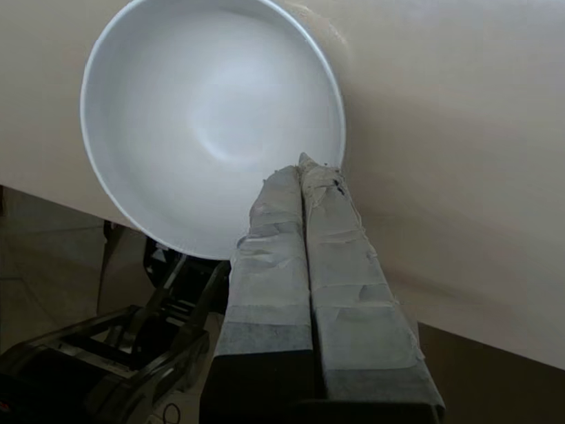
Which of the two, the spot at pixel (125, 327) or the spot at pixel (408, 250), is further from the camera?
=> Of the spot at pixel (125, 327) and the spot at pixel (408, 250), the more remote from the camera is the spot at pixel (125, 327).
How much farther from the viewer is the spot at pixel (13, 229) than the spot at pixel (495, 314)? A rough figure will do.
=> From the camera, the spot at pixel (13, 229) is more distant than the spot at pixel (495, 314) by 118 centimetres.
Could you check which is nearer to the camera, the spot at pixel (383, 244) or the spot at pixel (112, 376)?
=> Depth-wise, of the spot at pixel (383, 244) and the spot at pixel (112, 376), the nearer is the spot at pixel (383, 244).
